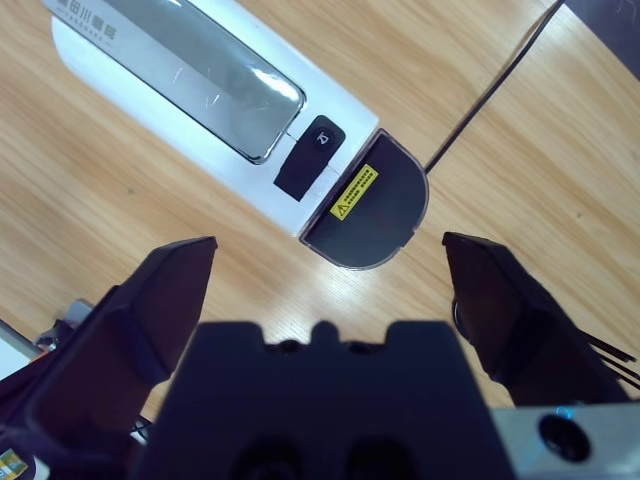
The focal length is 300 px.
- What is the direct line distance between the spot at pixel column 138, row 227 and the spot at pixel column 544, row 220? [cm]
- I get 54.5 cm.
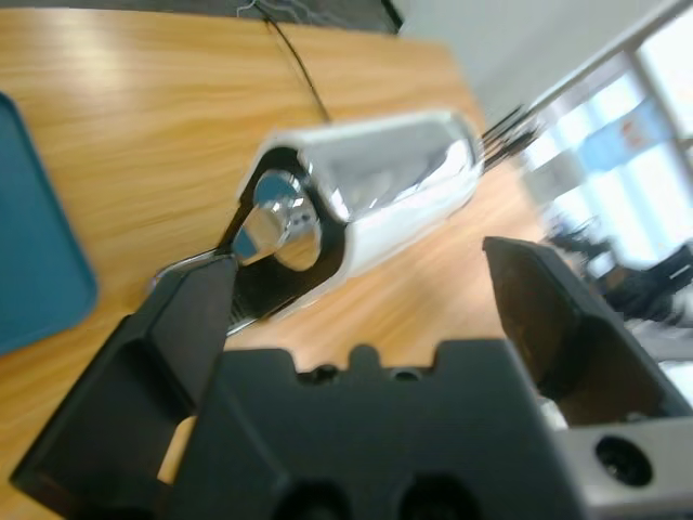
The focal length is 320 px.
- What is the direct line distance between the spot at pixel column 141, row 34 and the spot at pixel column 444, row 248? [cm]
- I get 53.7 cm.
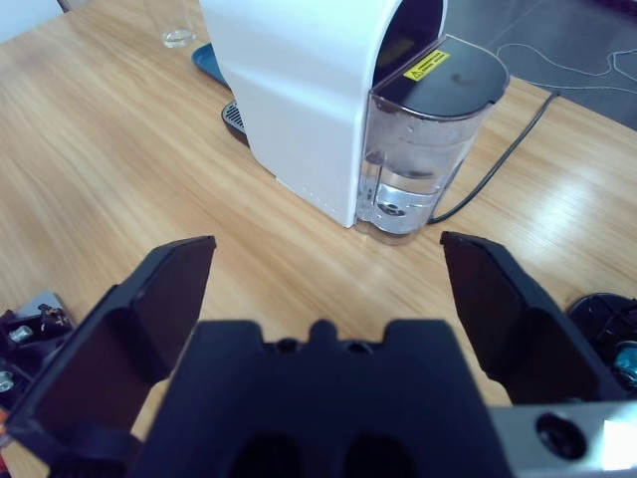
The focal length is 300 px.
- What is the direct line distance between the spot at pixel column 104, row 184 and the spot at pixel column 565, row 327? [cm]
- I get 48.7 cm.
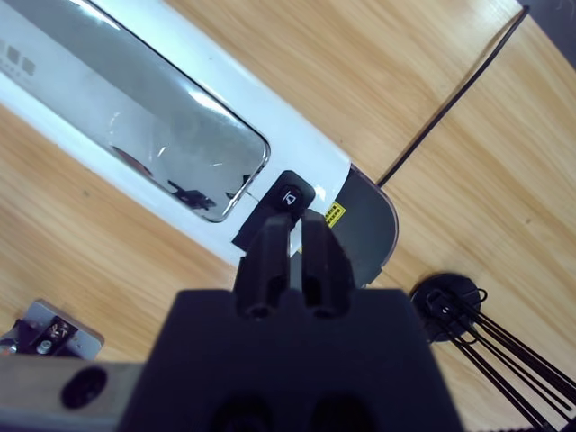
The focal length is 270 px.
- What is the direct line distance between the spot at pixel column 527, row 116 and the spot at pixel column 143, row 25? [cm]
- I get 43.9 cm.
